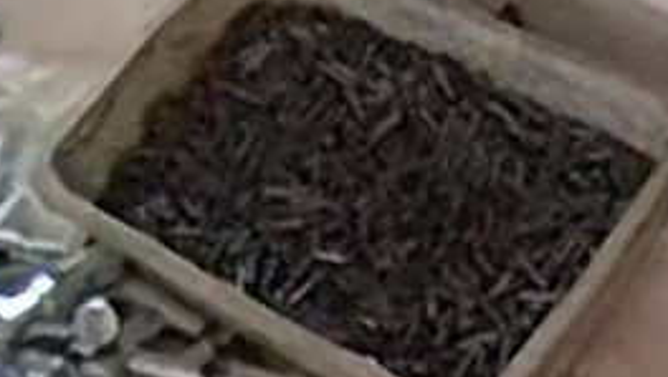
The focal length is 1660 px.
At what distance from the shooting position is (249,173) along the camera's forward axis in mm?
523

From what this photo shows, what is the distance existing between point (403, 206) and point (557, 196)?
0.048 metres

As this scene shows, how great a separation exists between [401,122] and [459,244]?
0.050 m

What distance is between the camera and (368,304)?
482mm

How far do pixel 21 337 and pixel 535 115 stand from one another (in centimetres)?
17.0

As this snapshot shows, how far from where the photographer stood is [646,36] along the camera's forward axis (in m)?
0.526

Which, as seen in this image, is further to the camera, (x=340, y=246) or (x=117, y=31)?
(x=117, y=31)

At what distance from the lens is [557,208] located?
49.2 cm

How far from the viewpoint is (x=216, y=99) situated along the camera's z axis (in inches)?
21.26

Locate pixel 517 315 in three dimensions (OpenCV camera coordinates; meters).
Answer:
(0.051, 0.035, 0.463)

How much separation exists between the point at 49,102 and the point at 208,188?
0.083 m

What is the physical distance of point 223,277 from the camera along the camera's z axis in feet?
1.595

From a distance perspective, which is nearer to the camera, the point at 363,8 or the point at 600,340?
the point at 600,340

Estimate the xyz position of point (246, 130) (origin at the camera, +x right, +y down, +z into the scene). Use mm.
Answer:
(-28, -19, 533)

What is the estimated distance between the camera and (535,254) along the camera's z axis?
1.555 ft

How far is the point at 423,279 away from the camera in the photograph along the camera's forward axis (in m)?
0.483

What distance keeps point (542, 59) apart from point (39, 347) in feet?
0.567

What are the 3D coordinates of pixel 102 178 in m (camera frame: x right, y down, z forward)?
(-0.073, -0.003, 0.526)

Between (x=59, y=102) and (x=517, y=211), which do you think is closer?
(x=517, y=211)

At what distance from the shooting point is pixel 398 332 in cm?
47.3

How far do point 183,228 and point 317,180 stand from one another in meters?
0.044
